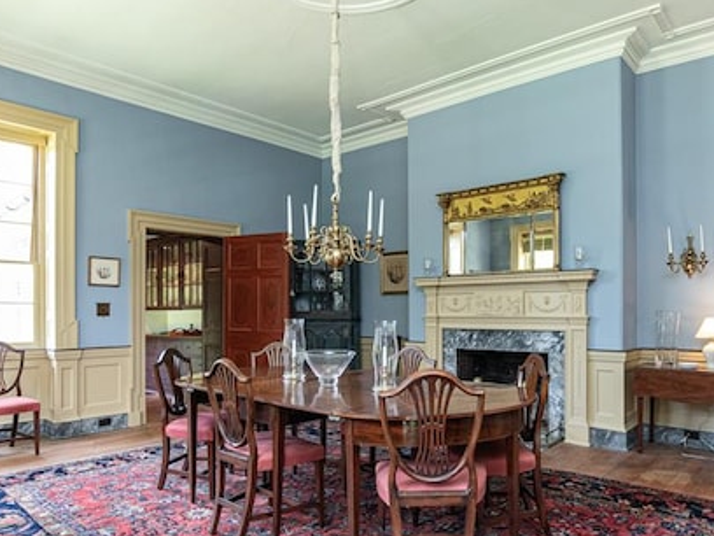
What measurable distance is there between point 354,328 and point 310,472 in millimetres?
2890

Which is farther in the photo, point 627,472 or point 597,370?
point 597,370

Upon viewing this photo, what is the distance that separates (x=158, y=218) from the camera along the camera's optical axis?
6.16 meters

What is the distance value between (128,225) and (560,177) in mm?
4270

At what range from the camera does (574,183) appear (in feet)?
15.9

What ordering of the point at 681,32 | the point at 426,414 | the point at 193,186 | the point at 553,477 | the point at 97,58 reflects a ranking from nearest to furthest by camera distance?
the point at 426,414, the point at 553,477, the point at 681,32, the point at 97,58, the point at 193,186

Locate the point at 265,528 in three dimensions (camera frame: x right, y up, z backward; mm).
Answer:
(-498, -1433, -3091)

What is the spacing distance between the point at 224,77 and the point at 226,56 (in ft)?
1.57

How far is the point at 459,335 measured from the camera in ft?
18.0

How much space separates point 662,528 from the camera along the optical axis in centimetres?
282

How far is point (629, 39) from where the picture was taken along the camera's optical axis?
4485mm

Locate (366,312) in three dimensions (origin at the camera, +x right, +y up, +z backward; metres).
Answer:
(0.14, -0.57, -7.11)

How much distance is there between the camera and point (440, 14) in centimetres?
441

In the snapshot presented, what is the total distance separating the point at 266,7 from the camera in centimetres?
441

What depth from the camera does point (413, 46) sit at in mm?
4963

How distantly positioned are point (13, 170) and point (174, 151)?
147 cm

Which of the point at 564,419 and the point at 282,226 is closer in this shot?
the point at 564,419

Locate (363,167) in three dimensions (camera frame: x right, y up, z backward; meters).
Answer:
(0.10, 1.29, -7.33)

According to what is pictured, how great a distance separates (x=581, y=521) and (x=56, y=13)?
515 cm

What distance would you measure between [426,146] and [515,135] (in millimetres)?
1088

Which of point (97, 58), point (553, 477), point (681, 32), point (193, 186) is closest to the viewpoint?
point (553, 477)

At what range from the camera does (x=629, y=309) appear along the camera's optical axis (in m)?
4.62

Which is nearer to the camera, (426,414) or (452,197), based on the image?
(426,414)
